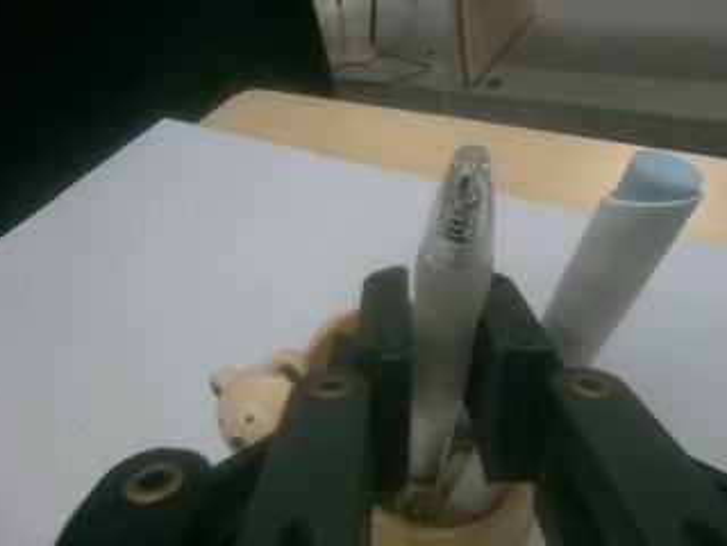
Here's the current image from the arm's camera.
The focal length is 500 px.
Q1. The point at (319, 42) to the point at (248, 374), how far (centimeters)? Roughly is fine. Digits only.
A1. 127

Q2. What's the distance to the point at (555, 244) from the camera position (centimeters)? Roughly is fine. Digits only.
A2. 26

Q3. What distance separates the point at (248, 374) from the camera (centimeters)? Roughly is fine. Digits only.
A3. 10

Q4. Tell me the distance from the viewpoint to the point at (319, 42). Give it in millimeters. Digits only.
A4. 1225

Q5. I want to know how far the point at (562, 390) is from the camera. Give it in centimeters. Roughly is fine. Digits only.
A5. 7

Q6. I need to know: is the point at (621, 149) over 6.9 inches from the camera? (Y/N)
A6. Y.

